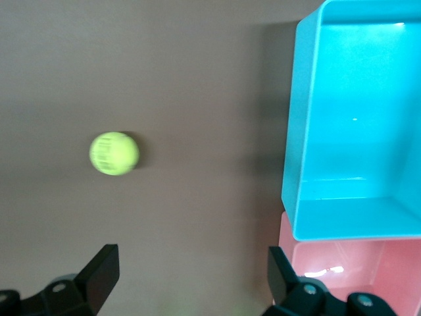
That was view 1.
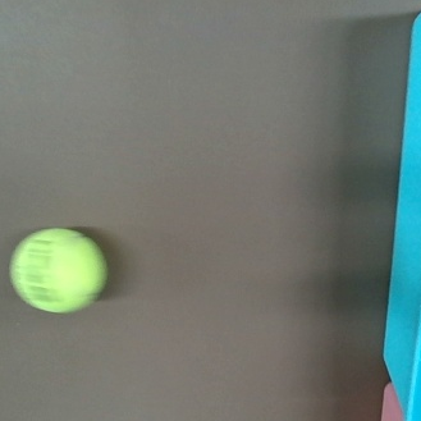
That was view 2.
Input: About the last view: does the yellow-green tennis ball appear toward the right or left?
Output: left
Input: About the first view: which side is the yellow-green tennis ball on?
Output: left
